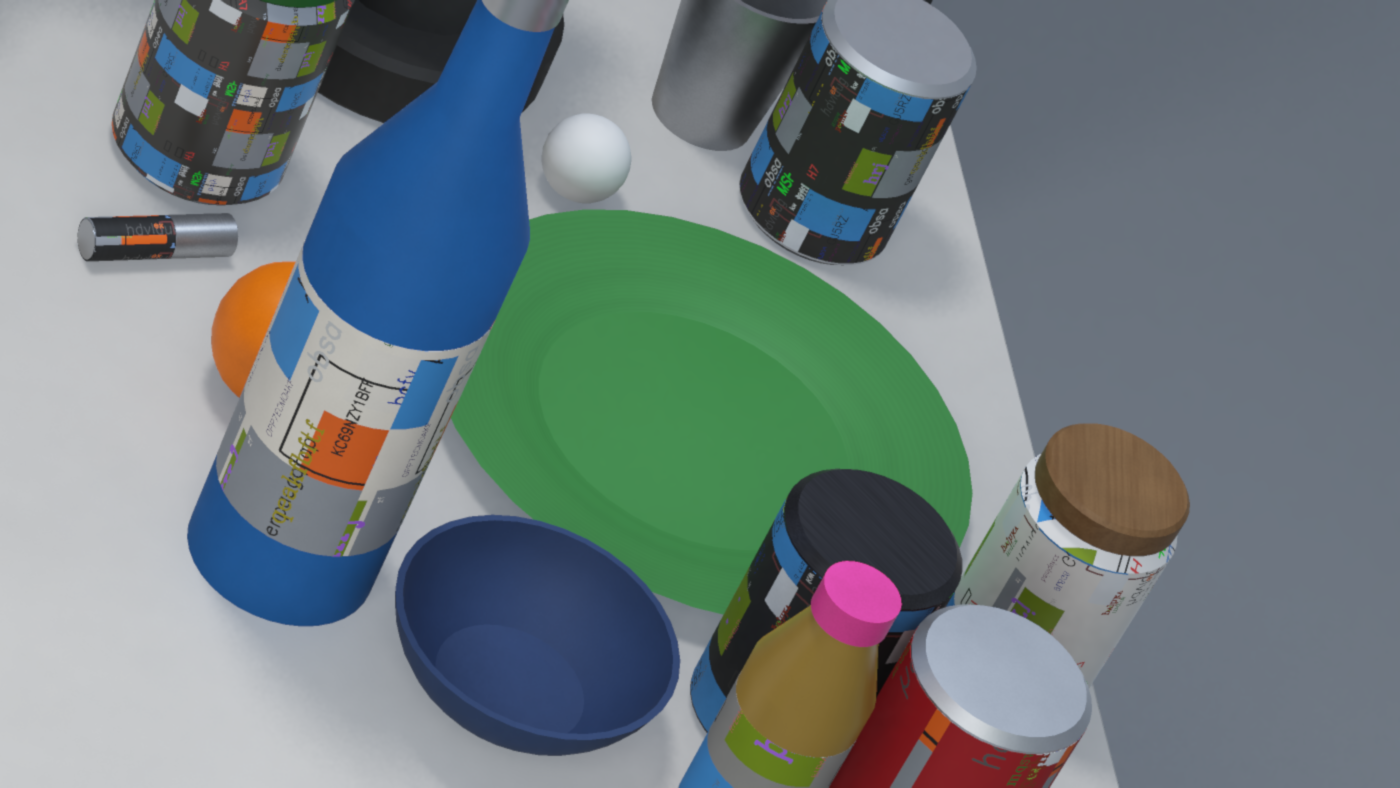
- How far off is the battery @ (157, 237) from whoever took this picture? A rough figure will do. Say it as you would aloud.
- One hundred seventy-four centimetres.
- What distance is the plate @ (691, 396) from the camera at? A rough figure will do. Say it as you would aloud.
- One hundred eighty-two centimetres.
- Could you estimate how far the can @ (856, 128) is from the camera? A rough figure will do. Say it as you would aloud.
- One hundred eighty-seven centimetres.
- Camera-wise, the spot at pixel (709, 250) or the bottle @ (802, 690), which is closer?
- The bottle @ (802, 690).
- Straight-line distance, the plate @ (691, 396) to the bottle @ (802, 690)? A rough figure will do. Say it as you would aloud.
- Thirty centimetres.
